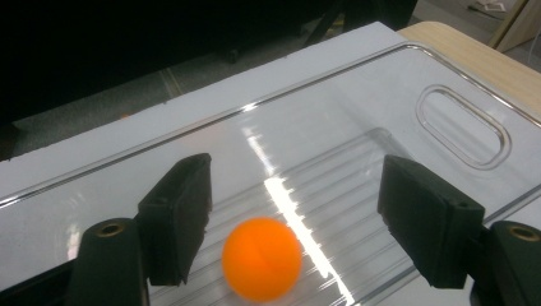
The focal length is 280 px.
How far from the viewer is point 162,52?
105.5cm

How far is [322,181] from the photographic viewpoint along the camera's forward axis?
192mm

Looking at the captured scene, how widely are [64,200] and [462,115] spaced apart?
0.307 meters

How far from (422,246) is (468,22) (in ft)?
6.492

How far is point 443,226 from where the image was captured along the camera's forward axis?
0.067 m

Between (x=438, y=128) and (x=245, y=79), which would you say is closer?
(x=438, y=128)

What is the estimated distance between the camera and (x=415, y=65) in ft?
0.550

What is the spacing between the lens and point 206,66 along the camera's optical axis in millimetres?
1329

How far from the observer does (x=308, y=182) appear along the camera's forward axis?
19.1cm

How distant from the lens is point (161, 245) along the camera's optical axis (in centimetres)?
6.8

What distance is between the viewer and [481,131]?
0.213 m

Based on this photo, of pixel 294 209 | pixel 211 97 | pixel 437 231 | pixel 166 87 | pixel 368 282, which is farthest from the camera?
pixel 166 87

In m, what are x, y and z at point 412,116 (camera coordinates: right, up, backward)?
(0.116, 0.029, -0.225)

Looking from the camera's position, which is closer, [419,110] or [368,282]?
[368,282]

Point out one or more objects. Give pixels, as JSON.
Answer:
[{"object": "clear plastic tray", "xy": [356, 96]}, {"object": "orange ball", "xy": [262, 259]}]

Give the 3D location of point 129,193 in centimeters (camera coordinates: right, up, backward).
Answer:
(-9.7, -2.8, -19.1)

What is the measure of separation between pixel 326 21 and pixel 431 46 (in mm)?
1064

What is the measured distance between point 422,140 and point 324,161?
7.9cm
